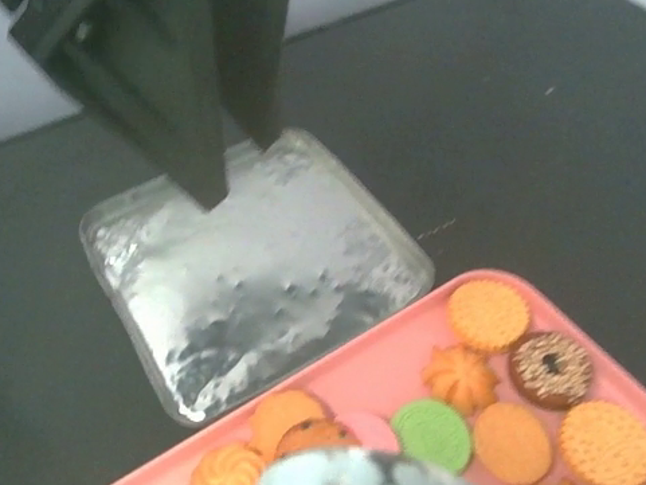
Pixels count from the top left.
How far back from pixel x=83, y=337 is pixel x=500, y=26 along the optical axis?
229 millimeters
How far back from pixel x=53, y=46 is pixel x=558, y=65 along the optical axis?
363 millimeters
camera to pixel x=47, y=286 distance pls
376 millimeters
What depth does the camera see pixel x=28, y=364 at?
339 millimeters
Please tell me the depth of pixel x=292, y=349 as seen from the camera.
344 millimeters
